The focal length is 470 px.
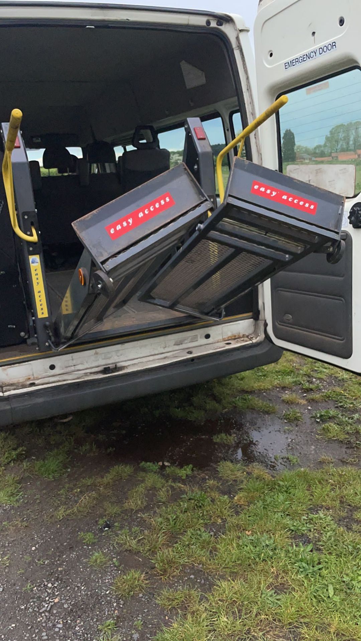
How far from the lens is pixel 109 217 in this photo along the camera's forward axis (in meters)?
1.75

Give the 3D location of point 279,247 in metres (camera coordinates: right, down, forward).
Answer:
(0.44, -0.32, 2.07)

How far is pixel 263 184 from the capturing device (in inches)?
69.4

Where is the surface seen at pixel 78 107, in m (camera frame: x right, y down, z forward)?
(-1.55, -3.24, 7.19)

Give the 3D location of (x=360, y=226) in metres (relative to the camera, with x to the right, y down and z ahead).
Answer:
(0.91, -0.47, 2.38)

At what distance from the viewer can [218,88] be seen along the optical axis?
4.16 metres

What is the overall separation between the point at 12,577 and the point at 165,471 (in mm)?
1073

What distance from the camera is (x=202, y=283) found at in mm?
2596

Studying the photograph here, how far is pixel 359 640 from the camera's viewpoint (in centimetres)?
187

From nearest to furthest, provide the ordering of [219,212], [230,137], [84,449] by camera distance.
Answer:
[219,212] < [84,449] < [230,137]

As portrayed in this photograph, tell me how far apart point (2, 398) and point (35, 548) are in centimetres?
81

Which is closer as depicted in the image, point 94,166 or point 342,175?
point 342,175

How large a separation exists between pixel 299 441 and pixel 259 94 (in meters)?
2.27

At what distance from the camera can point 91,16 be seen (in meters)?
2.57

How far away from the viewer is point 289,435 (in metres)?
3.41

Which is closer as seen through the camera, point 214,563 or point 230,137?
point 214,563

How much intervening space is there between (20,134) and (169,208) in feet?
3.46

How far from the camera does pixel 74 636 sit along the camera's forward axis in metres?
1.98

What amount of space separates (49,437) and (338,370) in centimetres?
260

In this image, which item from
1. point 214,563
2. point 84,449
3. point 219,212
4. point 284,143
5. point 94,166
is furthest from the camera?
point 94,166

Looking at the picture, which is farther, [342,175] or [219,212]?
[342,175]

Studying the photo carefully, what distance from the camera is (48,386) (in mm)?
2748

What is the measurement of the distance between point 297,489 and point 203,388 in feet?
5.35
